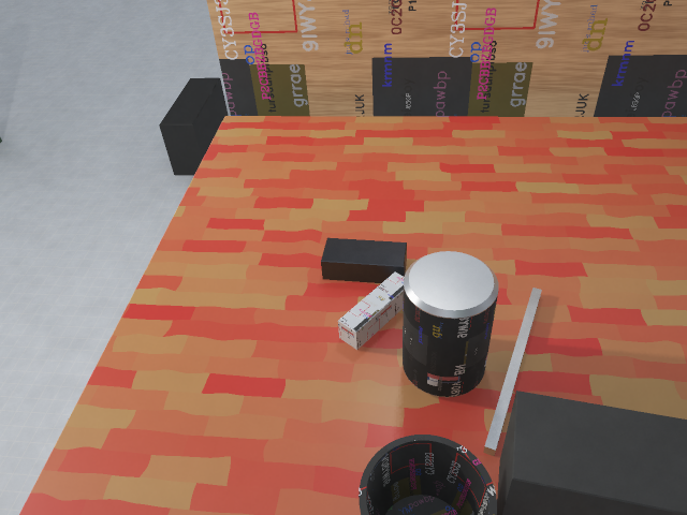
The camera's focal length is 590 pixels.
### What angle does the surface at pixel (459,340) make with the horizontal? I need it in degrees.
90°

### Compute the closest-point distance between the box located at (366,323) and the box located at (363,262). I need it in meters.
0.007 m

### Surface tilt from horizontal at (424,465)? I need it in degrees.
84°

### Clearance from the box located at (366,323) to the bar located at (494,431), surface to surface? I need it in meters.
0.108 m

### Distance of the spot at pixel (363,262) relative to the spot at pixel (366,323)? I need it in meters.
0.082 m

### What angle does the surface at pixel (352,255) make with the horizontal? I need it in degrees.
0°

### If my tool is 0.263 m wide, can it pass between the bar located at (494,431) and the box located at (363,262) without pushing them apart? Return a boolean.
False

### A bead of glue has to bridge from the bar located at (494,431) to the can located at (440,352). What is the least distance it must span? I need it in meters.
0.018 m

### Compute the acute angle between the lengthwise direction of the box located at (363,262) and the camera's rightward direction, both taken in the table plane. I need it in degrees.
9°

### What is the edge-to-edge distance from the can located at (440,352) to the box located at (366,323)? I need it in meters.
0.034 m

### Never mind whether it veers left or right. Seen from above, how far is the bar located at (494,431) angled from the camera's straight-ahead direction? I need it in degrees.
28°

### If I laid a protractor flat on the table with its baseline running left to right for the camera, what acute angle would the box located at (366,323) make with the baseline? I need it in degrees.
47°

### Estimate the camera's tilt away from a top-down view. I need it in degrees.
48°

